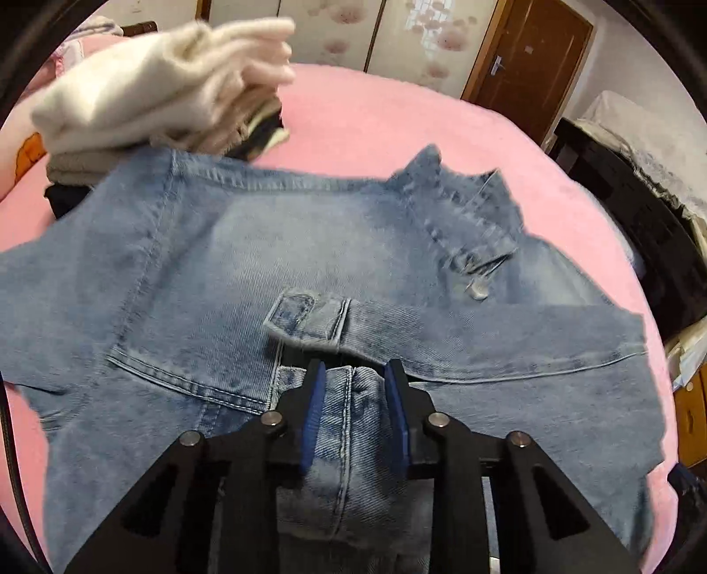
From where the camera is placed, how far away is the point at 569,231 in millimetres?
333

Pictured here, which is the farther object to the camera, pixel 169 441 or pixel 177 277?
pixel 177 277

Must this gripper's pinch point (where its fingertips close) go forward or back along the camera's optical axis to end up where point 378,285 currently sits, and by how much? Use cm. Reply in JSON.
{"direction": "forward", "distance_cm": 5.4}

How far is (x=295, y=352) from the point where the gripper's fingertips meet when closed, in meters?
0.031

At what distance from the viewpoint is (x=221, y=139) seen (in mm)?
213

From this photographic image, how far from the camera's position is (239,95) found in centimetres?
21.6

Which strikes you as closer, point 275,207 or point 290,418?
point 290,418

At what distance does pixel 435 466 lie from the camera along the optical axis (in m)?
0.061

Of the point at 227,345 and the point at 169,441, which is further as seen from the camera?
the point at 227,345

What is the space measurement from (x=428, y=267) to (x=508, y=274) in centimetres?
8.6

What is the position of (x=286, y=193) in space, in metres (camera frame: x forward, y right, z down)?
(0.225, -0.059, -0.094)

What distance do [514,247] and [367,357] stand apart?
0.646 ft

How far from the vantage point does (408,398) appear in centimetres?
8.9

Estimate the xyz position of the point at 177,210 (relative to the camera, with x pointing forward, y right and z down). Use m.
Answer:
(0.155, -0.123, -0.063)

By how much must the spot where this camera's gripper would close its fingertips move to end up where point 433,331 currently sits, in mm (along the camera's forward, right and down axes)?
(39, 53, -14)

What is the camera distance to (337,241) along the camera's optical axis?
0.201 metres

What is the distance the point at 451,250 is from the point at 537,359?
117mm

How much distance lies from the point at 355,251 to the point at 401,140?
0.308m

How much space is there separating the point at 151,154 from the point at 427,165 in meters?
0.260

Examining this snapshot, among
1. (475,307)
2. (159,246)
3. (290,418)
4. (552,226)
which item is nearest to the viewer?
(290,418)

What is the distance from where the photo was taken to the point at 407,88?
0.813 meters

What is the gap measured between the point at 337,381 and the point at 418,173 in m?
0.218

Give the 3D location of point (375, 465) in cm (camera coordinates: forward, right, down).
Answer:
(10.1, 1.0, 7.2)

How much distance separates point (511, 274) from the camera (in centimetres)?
22.1

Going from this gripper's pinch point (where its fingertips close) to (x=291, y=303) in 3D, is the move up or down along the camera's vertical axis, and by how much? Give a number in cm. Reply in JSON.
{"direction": "up", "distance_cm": 3.2}

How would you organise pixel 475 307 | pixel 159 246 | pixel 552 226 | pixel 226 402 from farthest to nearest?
pixel 552 226, pixel 475 307, pixel 159 246, pixel 226 402

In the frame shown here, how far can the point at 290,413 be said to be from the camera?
80 mm
